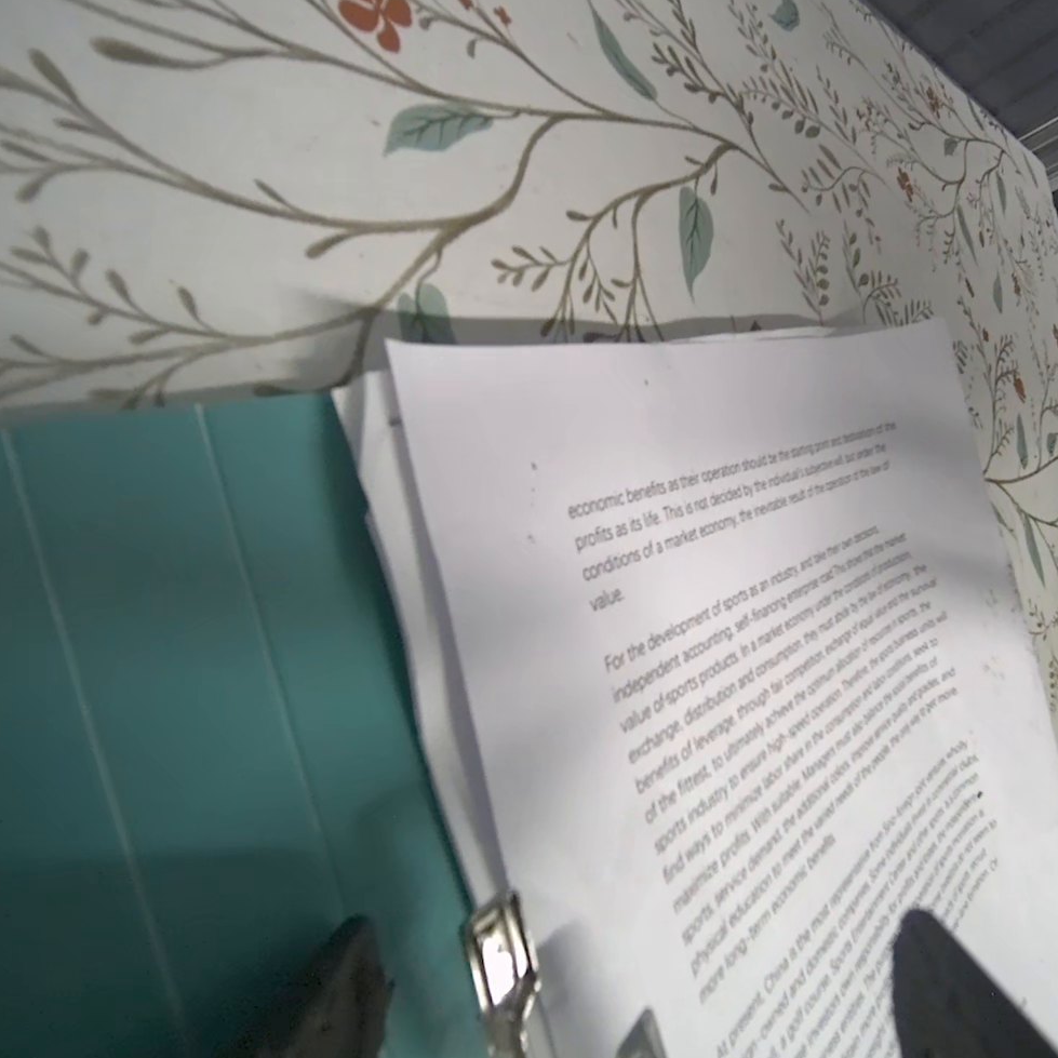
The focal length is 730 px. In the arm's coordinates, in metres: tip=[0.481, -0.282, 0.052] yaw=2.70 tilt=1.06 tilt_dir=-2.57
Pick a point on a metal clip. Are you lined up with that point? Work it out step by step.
Metal clip: pixel (506, 968)
Spot straight below the gripper: (509, 942)
Offset right in the image ≈ -0.001 m
Offset up in the image ≈ -0.004 m
Image right, in the arm's axes = (cos(yaw), sin(yaw)) = (cos(2.70), sin(2.70)) = (-0.904, 0.427)
Image up, in the arm's axes = (-sin(yaw), cos(yaw)) = (-0.427, -0.904)
Move = offset right × image right + offset up × image up = -0.001 × (-0.904, 0.427) + (-0.004) × (-0.427, -0.904) = (0.003, 0.003) m
Target = tip + move = (0.481, -0.282) + (0.003, 0.003) = (0.484, -0.279) m
Distance to move = √(0.003² + 0.003²) = 0.004 m
Lined up (within 0.02 m)? 0.004 < 0.02, so yes
